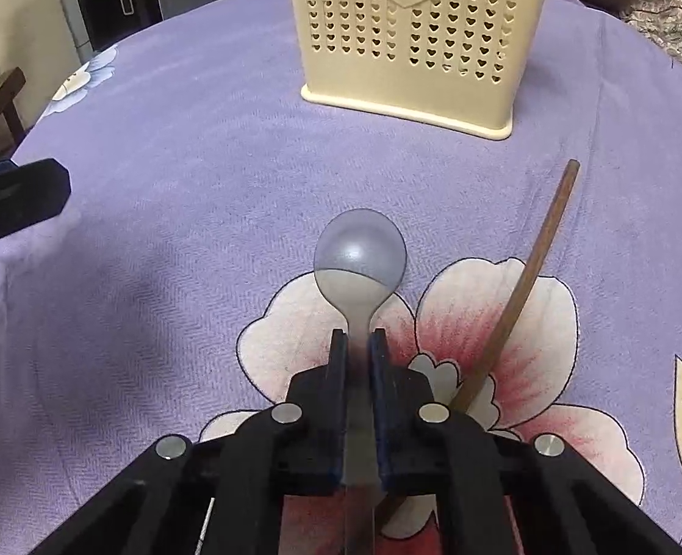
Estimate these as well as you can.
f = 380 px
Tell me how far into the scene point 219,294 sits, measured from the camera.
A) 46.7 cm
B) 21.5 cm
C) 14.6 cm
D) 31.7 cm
C)
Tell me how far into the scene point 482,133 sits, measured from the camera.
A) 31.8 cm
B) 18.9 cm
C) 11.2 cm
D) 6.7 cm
B)
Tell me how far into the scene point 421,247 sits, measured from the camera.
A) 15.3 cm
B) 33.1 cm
A)
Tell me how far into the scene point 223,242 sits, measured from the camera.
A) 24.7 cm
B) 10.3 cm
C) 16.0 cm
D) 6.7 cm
C)
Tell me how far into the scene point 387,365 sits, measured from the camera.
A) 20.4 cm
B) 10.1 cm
B)
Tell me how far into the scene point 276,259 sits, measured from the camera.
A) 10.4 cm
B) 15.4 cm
B)
